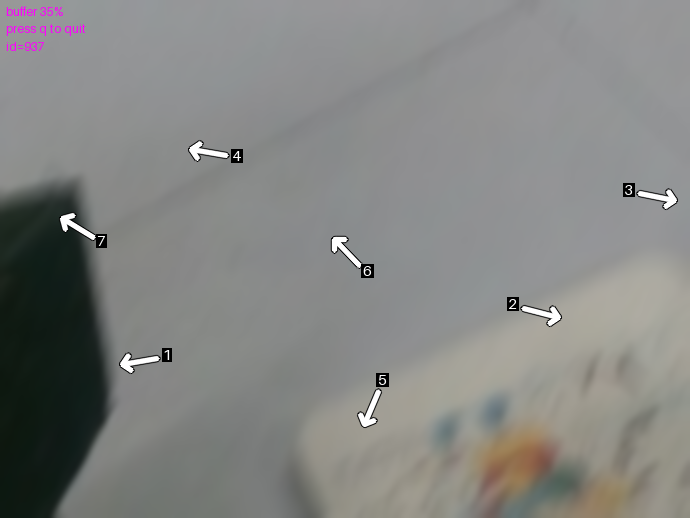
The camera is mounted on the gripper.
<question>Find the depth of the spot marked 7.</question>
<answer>3.2 inches.</answer>
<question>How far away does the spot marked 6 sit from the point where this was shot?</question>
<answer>5.3 inches.</answer>
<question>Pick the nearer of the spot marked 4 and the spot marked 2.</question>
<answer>The spot marked 2.</answer>
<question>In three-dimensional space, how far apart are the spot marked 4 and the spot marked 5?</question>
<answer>2.1 inches.</answer>
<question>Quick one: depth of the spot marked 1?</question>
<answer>5.0 inches.</answer>
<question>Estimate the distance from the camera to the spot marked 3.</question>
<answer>5.4 inches.</answer>
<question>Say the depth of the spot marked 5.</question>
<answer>4.6 inches.</answer>
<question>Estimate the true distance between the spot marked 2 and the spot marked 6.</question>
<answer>1.3 inches.</answer>
